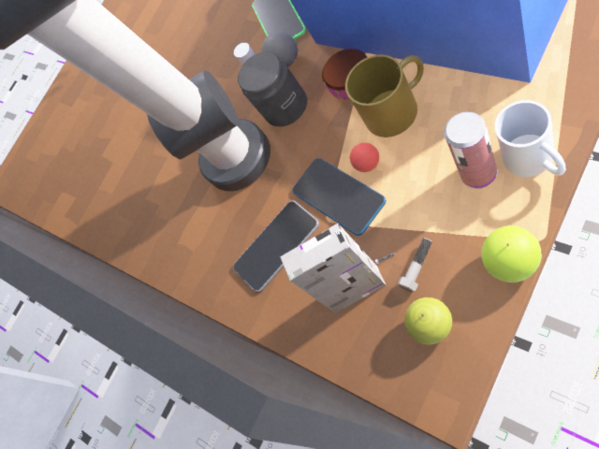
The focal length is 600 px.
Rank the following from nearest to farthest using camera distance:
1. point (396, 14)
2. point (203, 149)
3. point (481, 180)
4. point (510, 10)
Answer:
point (510, 10), point (481, 180), point (396, 14), point (203, 149)

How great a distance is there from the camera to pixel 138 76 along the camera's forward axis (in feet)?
2.524

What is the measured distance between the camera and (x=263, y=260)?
3.208 feet

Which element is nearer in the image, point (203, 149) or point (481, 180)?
point (481, 180)

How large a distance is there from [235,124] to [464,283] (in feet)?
1.388

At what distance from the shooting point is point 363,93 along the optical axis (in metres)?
0.987

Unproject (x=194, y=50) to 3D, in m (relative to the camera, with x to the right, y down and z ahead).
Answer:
(-0.219, -0.361, 1.250)

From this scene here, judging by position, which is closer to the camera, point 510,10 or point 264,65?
point 510,10

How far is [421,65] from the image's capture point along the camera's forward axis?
943 millimetres

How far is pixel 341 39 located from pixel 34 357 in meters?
1.513

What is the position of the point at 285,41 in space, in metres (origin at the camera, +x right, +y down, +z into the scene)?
(-0.024, -0.327, 1.075)

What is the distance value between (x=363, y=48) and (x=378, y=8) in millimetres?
133

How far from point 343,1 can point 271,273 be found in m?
0.446

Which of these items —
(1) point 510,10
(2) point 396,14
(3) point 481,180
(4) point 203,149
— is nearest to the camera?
(1) point 510,10

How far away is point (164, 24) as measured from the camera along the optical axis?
1322mm

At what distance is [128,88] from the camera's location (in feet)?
2.553

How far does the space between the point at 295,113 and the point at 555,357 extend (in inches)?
32.21

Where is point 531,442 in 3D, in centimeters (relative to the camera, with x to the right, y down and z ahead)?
(50.2, 47.4, 130.4)

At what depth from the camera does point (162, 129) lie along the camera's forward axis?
3.027 feet

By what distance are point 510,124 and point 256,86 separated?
0.401m

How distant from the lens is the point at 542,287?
4.643 ft

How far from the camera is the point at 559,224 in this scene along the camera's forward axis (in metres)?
0.824

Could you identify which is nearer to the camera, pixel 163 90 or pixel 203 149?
pixel 163 90
